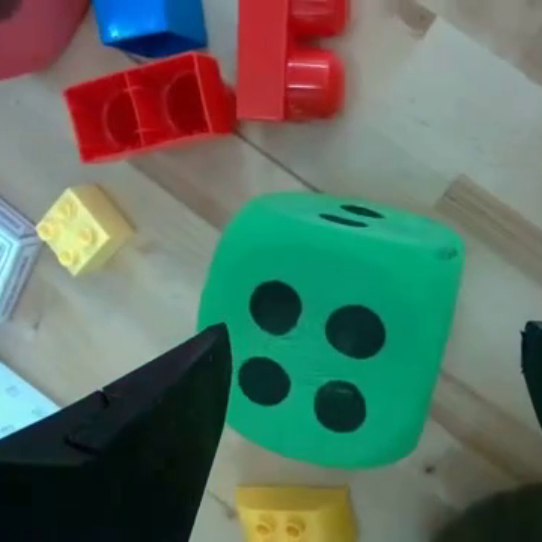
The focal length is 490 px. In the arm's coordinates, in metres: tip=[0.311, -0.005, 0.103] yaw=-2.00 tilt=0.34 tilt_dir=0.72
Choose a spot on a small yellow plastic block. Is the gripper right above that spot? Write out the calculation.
Small yellow plastic block: pixel (289, 514)
Going straight down, the gripper lands at: (414, 311)
Gap right in the picture ≈ -0.067 m
Gap up in the picture ≈ -0.130 m
Picture right, in the arm's axes = (cos(yaw), sin(yaw)) = (cos(-2.00), sin(-2.00)) = (-0.416, -0.909)
Picture up, in the arm's axes = (-sin(yaw), cos(yaw)) = (0.909, -0.416)
Move = gap right × picture right + gap up × picture up = -0.067 × (-0.416, -0.909) + (-0.130) × (0.909, -0.416) = (-0.090, 0.115) m
New position = tip + move = (0.311, -0.005) + (-0.090, 0.115) = (0.221, 0.110) m
Length of the move = √((-0.090)² + 0.115²) = 0.146 m
Lined up (within 0.02 m)? 0.146 ≥ 0.02, so no
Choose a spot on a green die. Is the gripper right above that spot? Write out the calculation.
Green die: pixel (330, 292)
Going straight down, the gripper lands at: (414, 311)
Gap right in the picture ≈ -0.024 m
Gap up in the picture ≈ 0.004 m
Picture right, in the arm's axes = (cos(yaw), sin(yaw)) = (cos(-2.00), sin(-2.00)) = (-0.416, -0.909)
Picture up, in the arm's axes = (-sin(yaw), cos(yaw)) = (0.909, -0.416)
Move = gap right × picture right + gap up × picture up = -0.024 × (-0.416, -0.909) + 0.004 × (0.909, -0.416) = (0.014, 0.020) m
New position = tip + move = (0.311, -0.005) + (0.014, 0.020) = (0.325, 0.015) m
Length of the move = √(0.014² + 0.020²) = 0.024 m
Lined up (within 0.02 m)? 0.024 ≥ 0.02, so no
